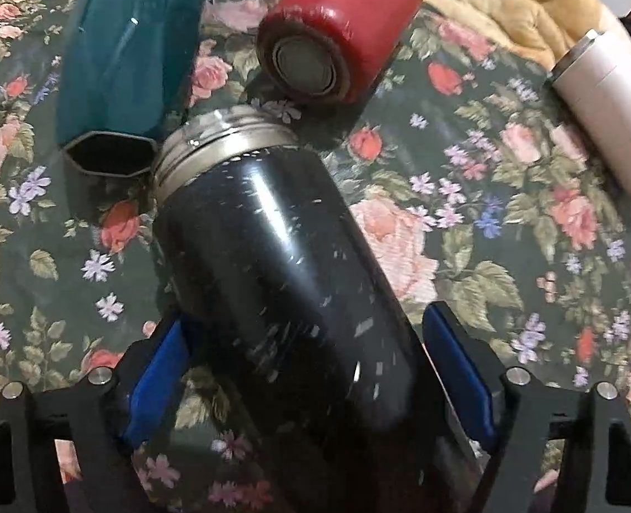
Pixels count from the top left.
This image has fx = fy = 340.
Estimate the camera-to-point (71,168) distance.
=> Roughly 5.3 inches
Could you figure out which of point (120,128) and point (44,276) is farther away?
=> Point (44,276)
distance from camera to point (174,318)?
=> Roughly 3.9 inches
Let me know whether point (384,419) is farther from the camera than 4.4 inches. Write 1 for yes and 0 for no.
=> 0
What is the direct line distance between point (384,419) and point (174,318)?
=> Roughly 2.7 inches
